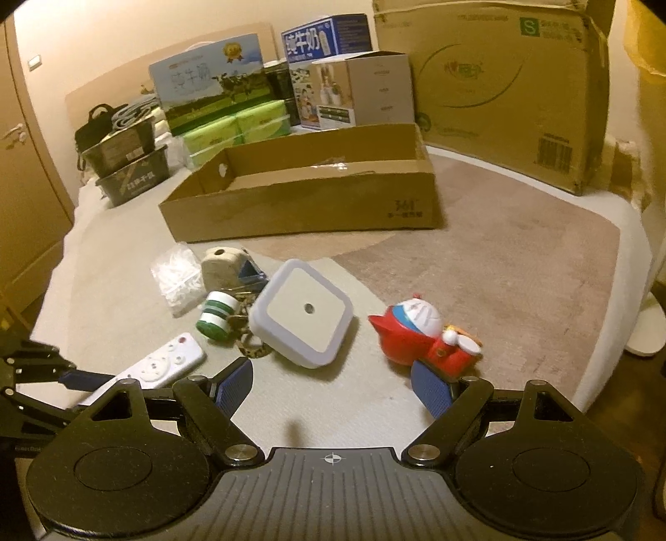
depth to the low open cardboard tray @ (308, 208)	32.7 cm
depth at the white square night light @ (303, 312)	21.1 cm
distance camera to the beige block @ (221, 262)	26.4 cm
